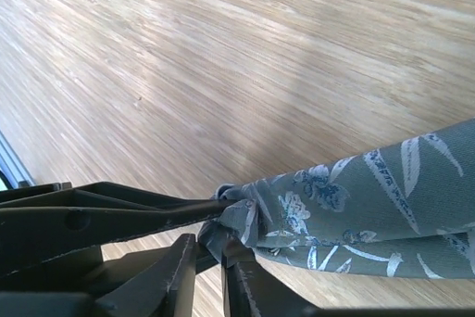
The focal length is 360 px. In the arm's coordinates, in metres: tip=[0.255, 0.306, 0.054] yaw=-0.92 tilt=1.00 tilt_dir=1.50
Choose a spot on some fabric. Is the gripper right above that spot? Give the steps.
Fabric: at (412, 209)
Spot straight below the gripper: (272, 219)
Gap right in the picture ~ 0.066 m
Gap up in the picture ~ 0.025 m
Picture right, in the arm's axes = (cos(yaw), sin(yaw)) = (cos(-0.92), sin(-0.92)) = (0.606, -0.796)
Picture up, in the arm's axes = (-sin(yaw), cos(yaw)) = (0.796, 0.606)
Move = gap right * picture right + gap up * picture up = 0.066 * (0.606, -0.796) + 0.025 * (0.796, 0.606) = (0.060, -0.037) m
Goal = tip + move = (0.255, 0.306) + (0.060, -0.037) = (0.315, 0.269) m
Length of the move = sqrt(0.060**2 + (-0.037)**2) = 0.070 m
Lined up (within 0.02 m)? 0.070 >= 0.02, so no
